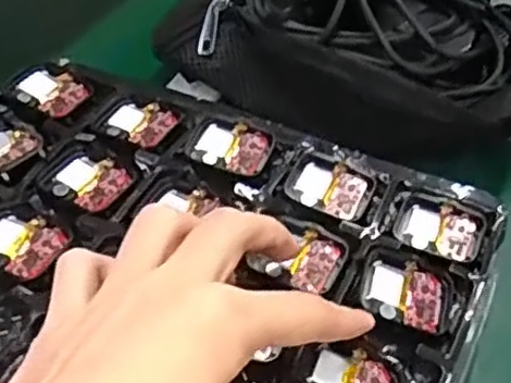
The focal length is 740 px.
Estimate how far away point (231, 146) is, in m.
0.390
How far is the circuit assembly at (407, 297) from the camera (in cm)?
33.8
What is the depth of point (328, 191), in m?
0.375
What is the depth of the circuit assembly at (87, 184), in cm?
37.5
